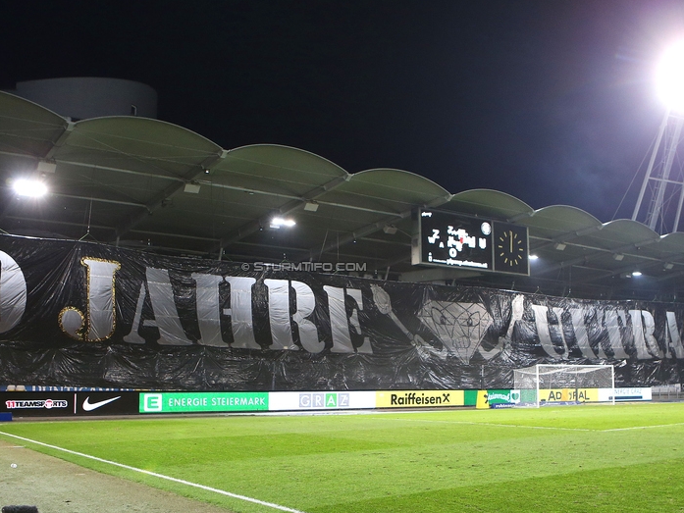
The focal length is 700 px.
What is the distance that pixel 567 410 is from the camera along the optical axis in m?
28.3

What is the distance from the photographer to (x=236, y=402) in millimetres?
25950

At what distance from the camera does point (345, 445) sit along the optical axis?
42.4 feet

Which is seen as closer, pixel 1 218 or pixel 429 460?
pixel 429 460

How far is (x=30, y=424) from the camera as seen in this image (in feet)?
63.6

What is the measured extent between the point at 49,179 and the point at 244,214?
7.83 m

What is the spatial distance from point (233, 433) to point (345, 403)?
12711mm

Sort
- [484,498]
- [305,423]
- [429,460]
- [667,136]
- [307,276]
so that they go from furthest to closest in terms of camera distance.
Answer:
[667,136] → [307,276] → [305,423] → [429,460] → [484,498]

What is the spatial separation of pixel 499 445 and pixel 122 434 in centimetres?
858

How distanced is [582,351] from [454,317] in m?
9.71

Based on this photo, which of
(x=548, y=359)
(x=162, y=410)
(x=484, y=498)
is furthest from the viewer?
(x=548, y=359)

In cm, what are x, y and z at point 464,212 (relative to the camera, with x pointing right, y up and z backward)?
(512, 185, -2963)

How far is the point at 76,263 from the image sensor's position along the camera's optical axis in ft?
77.6

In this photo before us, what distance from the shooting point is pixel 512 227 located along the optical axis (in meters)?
29.7

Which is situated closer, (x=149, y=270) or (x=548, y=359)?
(x=149, y=270)

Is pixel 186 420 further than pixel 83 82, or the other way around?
pixel 83 82

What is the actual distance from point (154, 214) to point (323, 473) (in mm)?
20187

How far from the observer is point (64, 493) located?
295 inches

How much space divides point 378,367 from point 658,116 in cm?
2919

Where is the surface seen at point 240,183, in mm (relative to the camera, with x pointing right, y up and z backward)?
(-3574, 2561, -24526)

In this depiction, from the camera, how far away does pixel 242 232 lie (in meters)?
30.5

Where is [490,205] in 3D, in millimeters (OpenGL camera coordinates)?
(6003, 2069, -28784)

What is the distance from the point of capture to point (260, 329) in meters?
27.6
